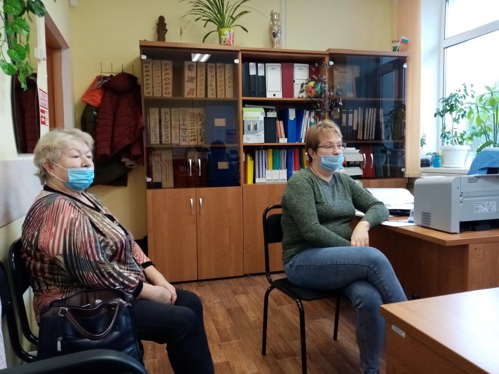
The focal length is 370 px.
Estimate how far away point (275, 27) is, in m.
3.386
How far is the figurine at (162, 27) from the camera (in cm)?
315.1
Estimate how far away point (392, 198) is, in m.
2.015
